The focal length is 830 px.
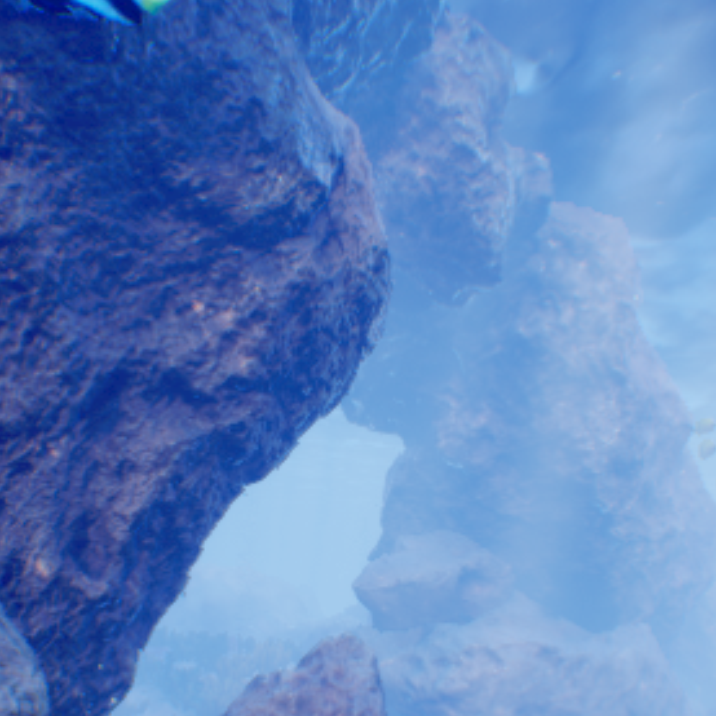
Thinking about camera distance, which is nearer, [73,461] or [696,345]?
[73,461]

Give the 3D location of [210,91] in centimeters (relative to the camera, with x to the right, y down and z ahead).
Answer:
(-114, -196, 690)

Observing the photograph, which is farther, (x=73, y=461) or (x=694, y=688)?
(x=694, y=688)

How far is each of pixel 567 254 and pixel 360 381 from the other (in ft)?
18.4

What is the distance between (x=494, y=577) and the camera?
19211 millimetres

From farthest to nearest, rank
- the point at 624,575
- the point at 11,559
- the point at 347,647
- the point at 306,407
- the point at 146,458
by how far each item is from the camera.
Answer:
1. the point at 624,575
2. the point at 347,647
3. the point at 306,407
4. the point at 146,458
5. the point at 11,559

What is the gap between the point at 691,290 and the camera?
77.2 feet

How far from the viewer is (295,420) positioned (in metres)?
8.31

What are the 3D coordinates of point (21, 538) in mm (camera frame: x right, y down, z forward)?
(-2379, 1299, 5672)

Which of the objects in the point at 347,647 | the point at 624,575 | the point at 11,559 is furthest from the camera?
the point at 624,575

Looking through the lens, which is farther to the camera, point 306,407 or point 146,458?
point 306,407

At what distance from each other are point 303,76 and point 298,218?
140cm

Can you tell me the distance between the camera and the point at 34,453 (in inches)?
232

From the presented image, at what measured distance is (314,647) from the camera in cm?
898

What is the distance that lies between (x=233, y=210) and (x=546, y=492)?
45.3ft

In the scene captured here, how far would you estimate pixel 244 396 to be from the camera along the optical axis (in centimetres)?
743

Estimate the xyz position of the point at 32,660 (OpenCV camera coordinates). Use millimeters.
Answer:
(-1863, 1730, 4446)

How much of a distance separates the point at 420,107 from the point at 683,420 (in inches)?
431

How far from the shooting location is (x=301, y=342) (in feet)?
25.4

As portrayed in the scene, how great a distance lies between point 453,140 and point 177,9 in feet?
23.3

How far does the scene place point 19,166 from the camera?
5.86 meters

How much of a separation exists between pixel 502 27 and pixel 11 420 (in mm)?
10735

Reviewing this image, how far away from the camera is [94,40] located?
5.99 meters
